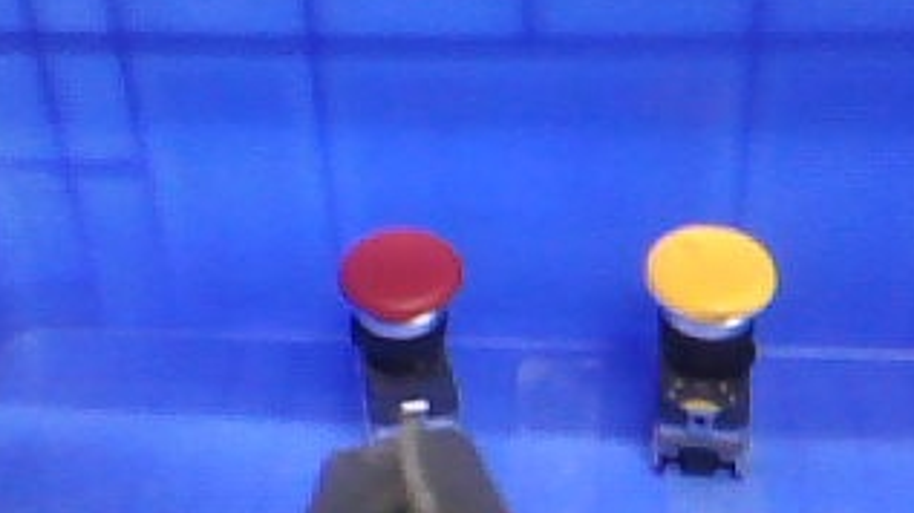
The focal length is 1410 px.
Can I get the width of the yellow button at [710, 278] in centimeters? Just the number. 3.5
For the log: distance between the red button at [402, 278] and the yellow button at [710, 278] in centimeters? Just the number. 8.5
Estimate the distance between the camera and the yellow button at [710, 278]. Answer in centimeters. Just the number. 38.8
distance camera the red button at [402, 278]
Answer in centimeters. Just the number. 39.7
